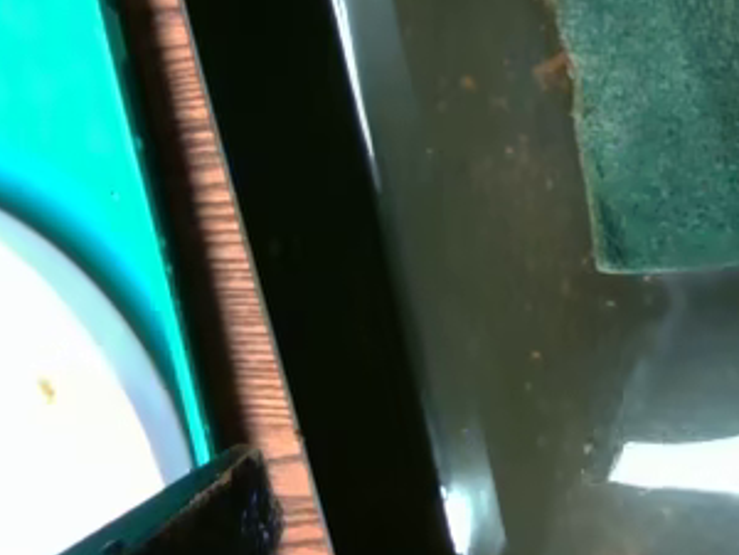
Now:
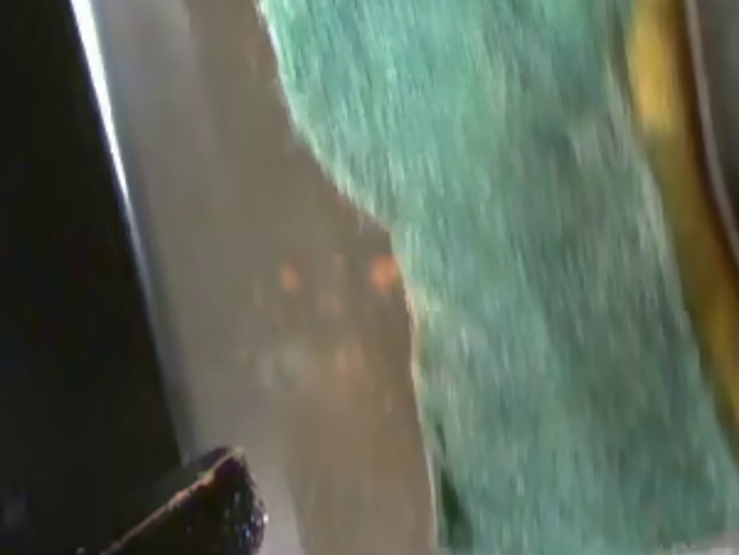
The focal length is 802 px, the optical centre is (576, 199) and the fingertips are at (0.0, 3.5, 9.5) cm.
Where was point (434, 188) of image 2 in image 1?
out of view
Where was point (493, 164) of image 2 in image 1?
out of view
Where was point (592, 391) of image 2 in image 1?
[722, 104]
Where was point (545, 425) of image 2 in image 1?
[685, 136]
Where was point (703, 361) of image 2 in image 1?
out of view
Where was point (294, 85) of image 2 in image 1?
out of view
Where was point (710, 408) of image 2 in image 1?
out of view
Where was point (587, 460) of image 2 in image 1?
[718, 164]
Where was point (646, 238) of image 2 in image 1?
out of view
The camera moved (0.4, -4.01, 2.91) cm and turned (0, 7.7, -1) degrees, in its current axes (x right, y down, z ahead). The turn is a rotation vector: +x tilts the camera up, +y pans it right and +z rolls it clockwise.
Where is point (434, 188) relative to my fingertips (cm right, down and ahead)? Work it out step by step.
Match in image 1: out of view, so can't triangulate
Estimated depth ≈ 10.4 cm
Right of the camera = (x − centre x) × depth ÷ focal length = (434 − 576) × 10.4 ÷ 802 = -1.8 cm
Down from the camera = (y − centre y) × depth ÷ focal length = (188 − 199) × 10.4 ÷ 802 = -0.1 cm
Offset = (right, down, depth) − fingertips = (-1.8, -0.1, 10.4) − (0.0, 3.5, 9.5) = (-1.8, -3.6, 0.9) cm
Between the fingers? no
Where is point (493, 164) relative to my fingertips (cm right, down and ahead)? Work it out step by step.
Match in image 1: out of view, so can't triangulate
Estimated depth ≈ 10.0 cm
Right of the camera = (x − centre x) × depth ÷ focal length = (493 − 576) × 10.0 ÷ 802 = -1.0 cm
Down from the camera = (y − centre y) × depth ÷ focal length = (164 − 199) × 10.0 ÷ 802 = -0.4 cm
Offset = (right, down, depth) − fingertips = (-1.0, -0.4, 10.0) − (0.0, 3.5, 9.5) = (-1.0, -3.9, 0.5) cm
Between the fingers? no
